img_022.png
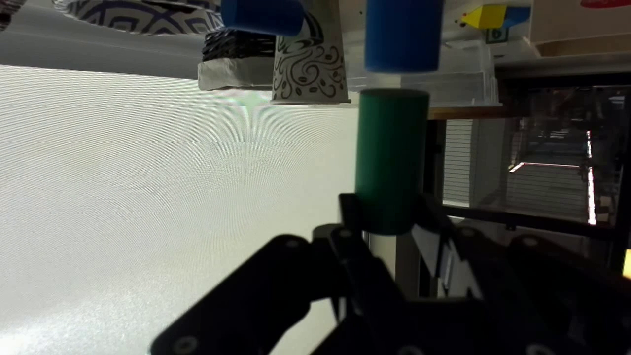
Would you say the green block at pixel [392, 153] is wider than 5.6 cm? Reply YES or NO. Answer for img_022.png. NO
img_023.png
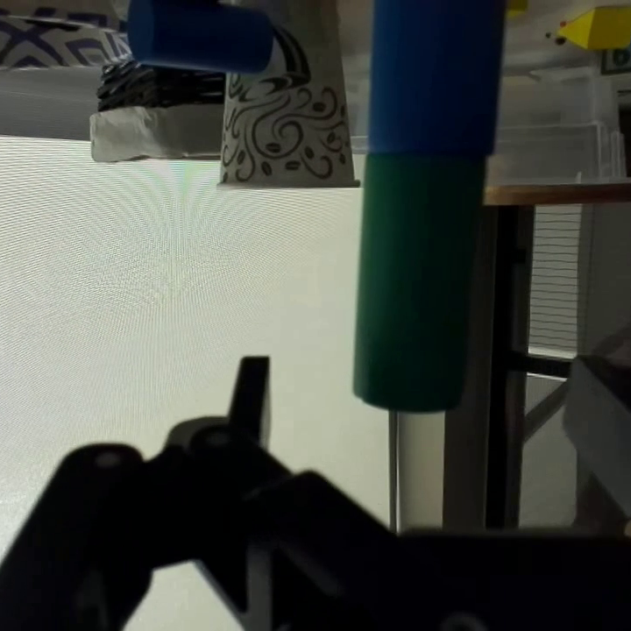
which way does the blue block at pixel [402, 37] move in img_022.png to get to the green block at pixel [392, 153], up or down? down
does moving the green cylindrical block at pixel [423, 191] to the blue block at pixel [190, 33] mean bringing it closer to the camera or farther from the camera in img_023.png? farther
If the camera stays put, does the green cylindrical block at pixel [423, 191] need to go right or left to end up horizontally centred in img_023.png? left
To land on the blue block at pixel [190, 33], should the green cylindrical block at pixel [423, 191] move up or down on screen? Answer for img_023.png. up
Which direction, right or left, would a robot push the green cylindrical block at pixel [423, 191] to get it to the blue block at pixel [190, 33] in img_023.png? left
